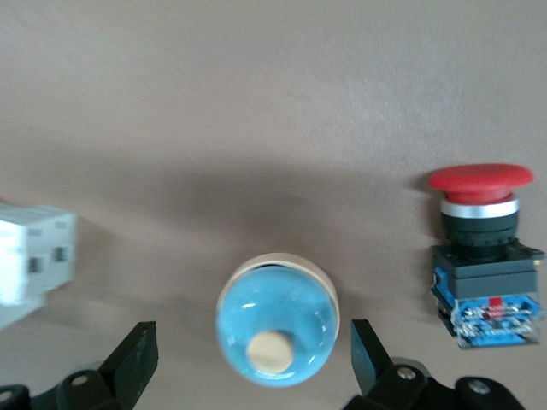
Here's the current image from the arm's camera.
Question: Exercise: find the lateral displacement from the fingertips to the bell.
Answer: 0.5 inches to the right

Question: In the gripper's camera frame: up or down to point at the red push button?
Answer: Up

Question: distance left right from fingers to the red push button?
Answer: 3.9 inches to the right

